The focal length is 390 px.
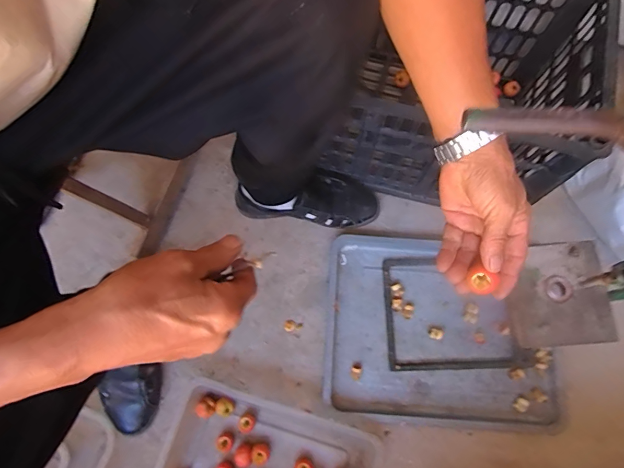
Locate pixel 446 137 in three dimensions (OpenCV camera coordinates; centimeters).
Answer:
(12.3, -8.8, 36.0)

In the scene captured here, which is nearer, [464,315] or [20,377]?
[20,377]

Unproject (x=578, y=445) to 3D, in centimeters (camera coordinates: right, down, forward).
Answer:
(43.6, 34.7, 64.6)

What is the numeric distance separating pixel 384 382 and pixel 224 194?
0.452 meters

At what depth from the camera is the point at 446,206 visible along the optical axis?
16.07 inches

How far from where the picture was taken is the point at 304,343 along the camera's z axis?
0.686 metres

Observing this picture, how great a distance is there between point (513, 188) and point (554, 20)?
504 mm

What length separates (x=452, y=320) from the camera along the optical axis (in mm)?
686

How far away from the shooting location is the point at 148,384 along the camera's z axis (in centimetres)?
63.2

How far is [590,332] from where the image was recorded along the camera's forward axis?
430 millimetres

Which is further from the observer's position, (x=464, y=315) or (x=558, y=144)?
(x=464, y=315)

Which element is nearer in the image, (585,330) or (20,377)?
(20,377)

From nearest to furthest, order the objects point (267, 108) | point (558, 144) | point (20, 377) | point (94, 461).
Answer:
point (20, 377) < point (267, 108) < point (558, 144) < point (94, 461)

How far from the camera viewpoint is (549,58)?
0.716 meters

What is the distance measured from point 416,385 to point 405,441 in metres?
0.089

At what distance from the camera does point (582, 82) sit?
572 millimetres

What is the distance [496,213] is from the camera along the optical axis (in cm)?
35.4

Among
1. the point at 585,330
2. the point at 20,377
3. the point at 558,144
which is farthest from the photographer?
the point at 558,144

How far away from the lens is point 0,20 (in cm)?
19.7

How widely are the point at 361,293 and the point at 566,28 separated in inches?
22.16

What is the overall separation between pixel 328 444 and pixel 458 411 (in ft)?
0.718

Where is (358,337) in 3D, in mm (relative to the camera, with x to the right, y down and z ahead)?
(80, 180, 686)

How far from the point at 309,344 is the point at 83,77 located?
0.517m
